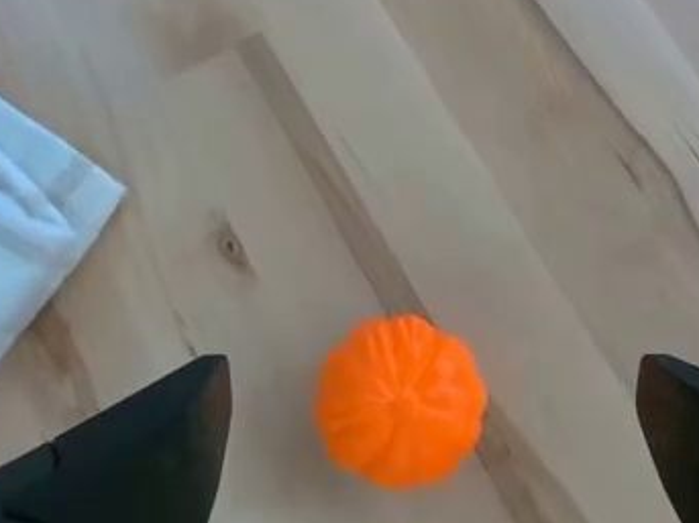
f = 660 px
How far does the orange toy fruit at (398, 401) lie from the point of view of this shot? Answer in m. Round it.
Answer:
I'd estimate 0.18 m.
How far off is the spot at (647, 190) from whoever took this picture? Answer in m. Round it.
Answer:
That's 0.23 m.
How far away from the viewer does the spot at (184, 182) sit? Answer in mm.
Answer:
It's 239 mm away.
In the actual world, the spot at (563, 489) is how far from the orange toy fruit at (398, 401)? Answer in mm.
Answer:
~73 mm
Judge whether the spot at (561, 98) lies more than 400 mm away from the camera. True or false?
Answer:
False.
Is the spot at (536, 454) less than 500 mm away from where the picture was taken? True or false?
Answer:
True.
